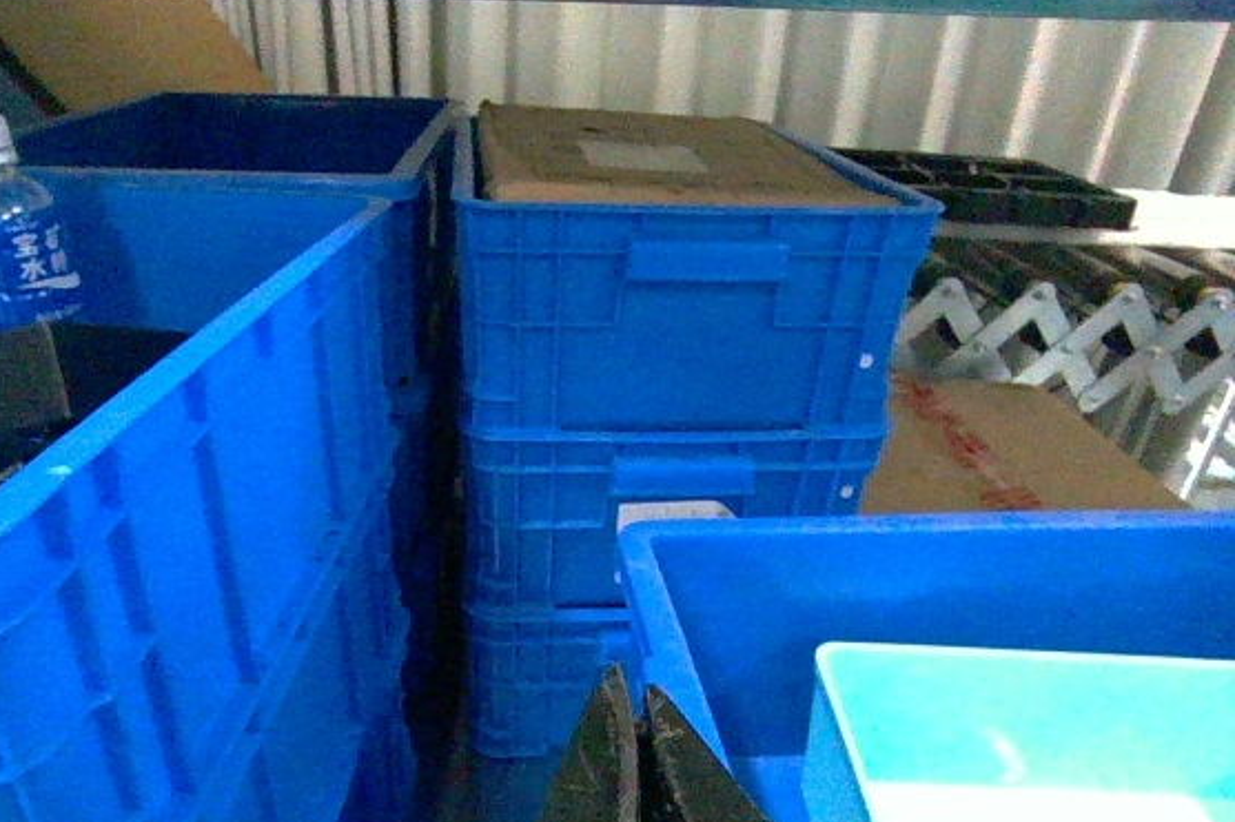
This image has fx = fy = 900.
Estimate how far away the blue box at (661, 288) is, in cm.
61.3
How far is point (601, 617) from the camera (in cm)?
72.6
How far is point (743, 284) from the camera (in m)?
0.59
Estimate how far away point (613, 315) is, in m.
0.60
